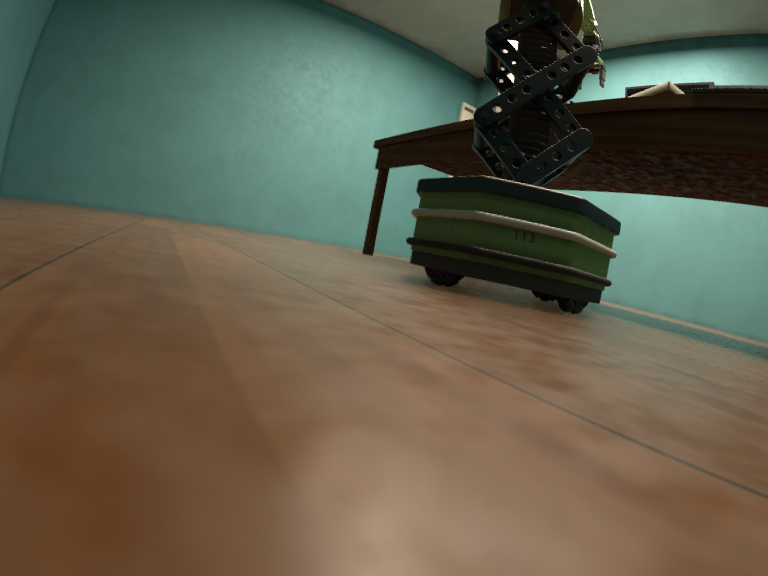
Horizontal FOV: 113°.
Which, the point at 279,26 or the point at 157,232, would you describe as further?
the point at 279,26

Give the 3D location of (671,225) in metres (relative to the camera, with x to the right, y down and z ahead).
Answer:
(2.462, -0.535, 2.677)

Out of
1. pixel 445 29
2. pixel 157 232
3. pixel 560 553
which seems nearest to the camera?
pixel 560 553

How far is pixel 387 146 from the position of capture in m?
2.296

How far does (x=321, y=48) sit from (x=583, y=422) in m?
4.404

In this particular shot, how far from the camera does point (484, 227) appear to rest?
763 millimetres

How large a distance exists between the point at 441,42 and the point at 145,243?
183.52 inches

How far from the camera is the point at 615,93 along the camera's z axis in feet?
10.225

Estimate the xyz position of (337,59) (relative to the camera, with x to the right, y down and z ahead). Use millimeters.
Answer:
(-507, -2490, 3727)

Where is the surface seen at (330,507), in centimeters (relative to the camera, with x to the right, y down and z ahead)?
(-1.2, 5.0, 7.8)

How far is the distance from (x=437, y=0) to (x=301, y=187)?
2.436m

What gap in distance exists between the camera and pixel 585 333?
495mm

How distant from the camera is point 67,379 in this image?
97 millimetres

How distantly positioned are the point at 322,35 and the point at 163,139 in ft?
6.595

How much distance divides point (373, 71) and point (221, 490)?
4648mm

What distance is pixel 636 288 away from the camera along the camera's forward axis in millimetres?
2935

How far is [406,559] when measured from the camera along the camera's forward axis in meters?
0.065

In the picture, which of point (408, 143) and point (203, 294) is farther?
point (408, 143)

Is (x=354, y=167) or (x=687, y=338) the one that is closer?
(x=687, y=338)

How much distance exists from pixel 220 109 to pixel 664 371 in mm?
3881

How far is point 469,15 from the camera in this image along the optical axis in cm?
334.0

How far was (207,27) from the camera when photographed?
2934 millimetres

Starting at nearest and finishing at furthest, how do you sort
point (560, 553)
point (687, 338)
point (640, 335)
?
point (560, 553) → point (640, 335) → point (687, 338)
